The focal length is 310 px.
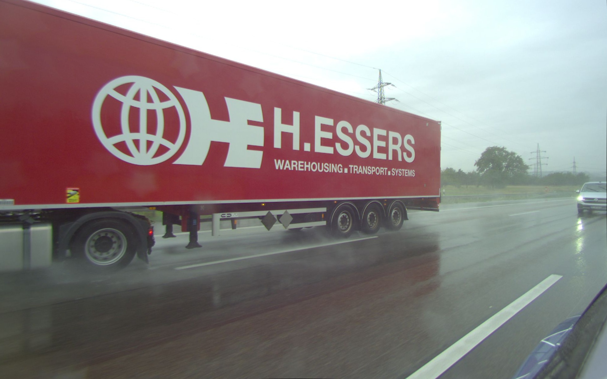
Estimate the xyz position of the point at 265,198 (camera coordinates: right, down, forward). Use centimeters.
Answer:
(-77, 27, 706)

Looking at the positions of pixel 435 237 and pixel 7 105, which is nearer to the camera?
pixel 7 105

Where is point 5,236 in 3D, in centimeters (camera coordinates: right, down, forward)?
(-411, 68, 438)

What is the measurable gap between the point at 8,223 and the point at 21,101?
65.5 inches

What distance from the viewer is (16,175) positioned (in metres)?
4.45

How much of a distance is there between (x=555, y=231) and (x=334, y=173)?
26.5 ft

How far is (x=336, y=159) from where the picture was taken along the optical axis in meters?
8.59

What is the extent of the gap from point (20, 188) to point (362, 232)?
25.3ft

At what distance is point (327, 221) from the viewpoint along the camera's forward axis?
8.26 meters

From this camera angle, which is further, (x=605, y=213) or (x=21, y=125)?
(x=605, y=213)

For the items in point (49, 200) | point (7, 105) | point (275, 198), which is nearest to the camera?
point (7, 105)

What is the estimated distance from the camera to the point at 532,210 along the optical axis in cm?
1784

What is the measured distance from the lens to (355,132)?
9084mm

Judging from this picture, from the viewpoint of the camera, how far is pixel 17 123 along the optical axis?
14.6 feet

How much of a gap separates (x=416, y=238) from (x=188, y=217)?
614 centimetres

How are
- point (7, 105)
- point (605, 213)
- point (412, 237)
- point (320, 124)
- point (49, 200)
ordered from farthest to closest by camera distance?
1. point (605, 213)
2. point (412, 237)
3. point (320, 124)
4. point (49, 200)
5. point (7, 105)

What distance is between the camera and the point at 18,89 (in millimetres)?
4427

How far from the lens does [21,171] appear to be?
4455 mm

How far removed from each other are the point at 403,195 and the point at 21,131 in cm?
979

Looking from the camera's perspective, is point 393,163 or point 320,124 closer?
point 320,124

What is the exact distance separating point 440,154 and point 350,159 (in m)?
5.30

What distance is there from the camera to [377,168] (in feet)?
31.9

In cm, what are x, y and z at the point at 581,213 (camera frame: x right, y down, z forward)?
(1628, 151, 1812)
